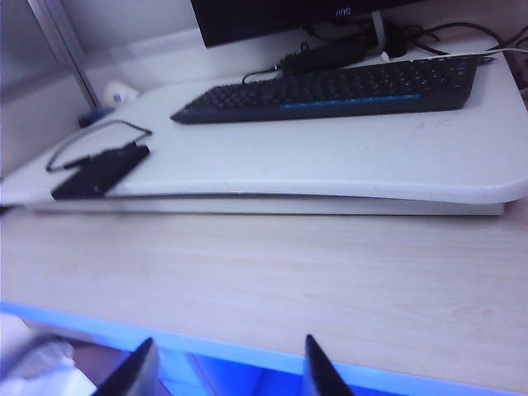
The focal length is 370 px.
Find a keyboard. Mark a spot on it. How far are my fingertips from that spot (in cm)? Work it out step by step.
Where the fingertips would meet: at (233, 342), depth ~ 9.6 cm
Keyboard: at (435, 84), depth ~ 43.2 cm
Ahead = object depth - fingertip depth = 43.2 - 9.6 = 33.6 cm
Right of the fingertips ~ 20.0 cm
Down from the fingertips ~ -16.6 cm
Straight-line distance = sqrt(ahead**2 + right**2 + down**2) = sqrt(33.6**2 + 20.0**2 + (-16.6)**2) = 42.5 cm
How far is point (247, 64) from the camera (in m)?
0.809
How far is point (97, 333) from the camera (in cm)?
37.9
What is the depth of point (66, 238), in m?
0.522
